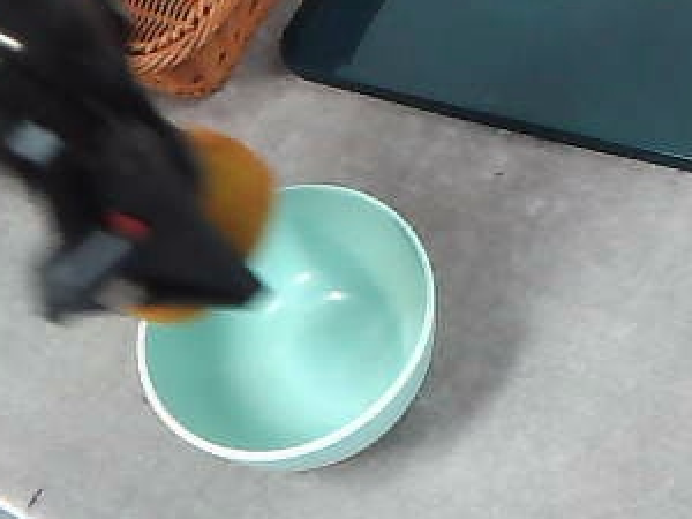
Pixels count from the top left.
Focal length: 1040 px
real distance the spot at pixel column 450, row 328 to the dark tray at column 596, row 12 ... 0.180 m
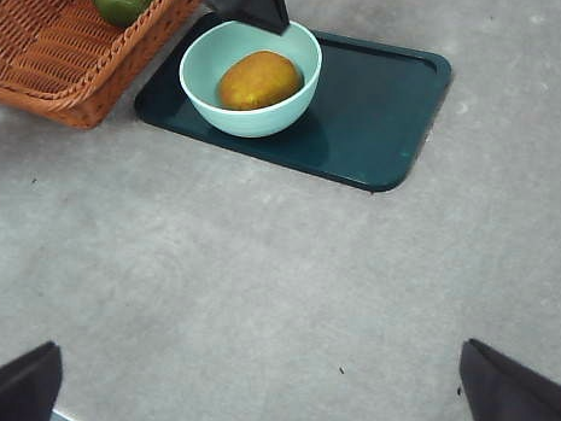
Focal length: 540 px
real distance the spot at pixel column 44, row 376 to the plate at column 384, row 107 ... 0.422 m
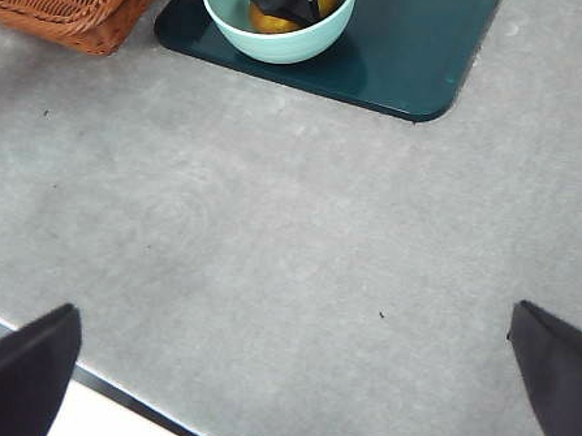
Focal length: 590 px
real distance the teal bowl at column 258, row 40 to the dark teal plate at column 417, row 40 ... 0.133 m
